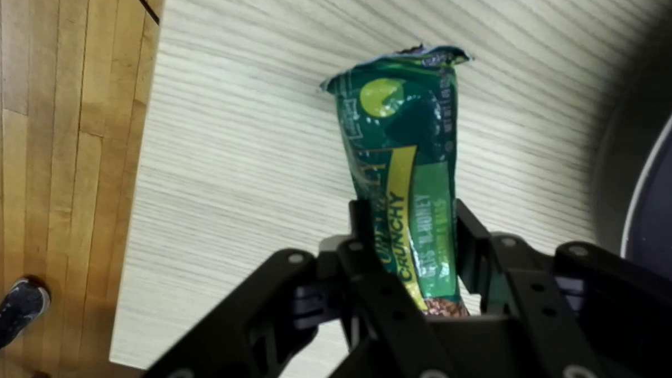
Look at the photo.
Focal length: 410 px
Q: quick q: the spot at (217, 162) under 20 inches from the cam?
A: Yes.
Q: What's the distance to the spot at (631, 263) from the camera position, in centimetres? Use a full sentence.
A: From the lens, the spot at (631, 263) is about 11.6 centimetres away.
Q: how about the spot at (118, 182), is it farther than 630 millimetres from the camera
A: Yes.
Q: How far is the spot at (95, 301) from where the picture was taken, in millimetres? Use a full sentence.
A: The spot at (95, 301) lies at roughly 1251 millimetres from the camera.
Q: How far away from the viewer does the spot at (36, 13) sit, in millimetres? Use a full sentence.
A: Measured from the camera, the spot at (36, 13) is 866 millimetres away.
